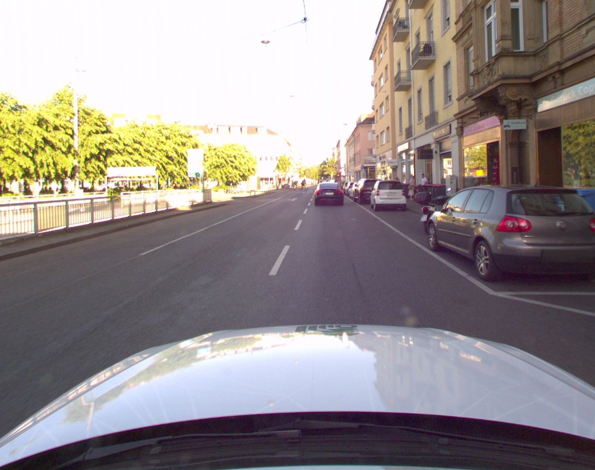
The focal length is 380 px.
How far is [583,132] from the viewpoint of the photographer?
439 inches

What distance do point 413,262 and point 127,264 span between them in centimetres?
548

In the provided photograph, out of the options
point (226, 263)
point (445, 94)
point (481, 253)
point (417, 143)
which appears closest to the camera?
point (481, 253)

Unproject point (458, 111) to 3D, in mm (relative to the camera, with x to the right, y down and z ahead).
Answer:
(8095, -6092, 17853)

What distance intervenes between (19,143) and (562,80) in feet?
94.0

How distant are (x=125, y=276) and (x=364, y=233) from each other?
6.49 metres

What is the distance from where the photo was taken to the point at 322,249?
339 inches

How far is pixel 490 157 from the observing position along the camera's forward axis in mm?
17816

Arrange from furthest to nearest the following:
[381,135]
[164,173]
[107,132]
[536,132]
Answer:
[381,135]
[164,173]
[107,132]
[536,132]

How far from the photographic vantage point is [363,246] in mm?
8889

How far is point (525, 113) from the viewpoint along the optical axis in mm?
11793

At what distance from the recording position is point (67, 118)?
2913 cm

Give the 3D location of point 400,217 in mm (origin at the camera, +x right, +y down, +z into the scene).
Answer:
(4290, -749, 15469)

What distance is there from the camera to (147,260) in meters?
8.01

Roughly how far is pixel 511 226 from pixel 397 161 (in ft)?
97.1

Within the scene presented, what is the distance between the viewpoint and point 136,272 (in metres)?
6.85

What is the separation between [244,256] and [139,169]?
24.4m

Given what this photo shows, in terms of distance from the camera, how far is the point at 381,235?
34.5 feet

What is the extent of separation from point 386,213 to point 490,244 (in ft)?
38.2

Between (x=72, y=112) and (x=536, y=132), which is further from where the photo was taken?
(x=72, y=112)

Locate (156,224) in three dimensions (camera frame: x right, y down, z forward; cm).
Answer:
(-555, -49, 1566)

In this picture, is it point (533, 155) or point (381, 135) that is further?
point (381, 135)

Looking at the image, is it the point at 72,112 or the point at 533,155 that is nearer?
the point at 533,155
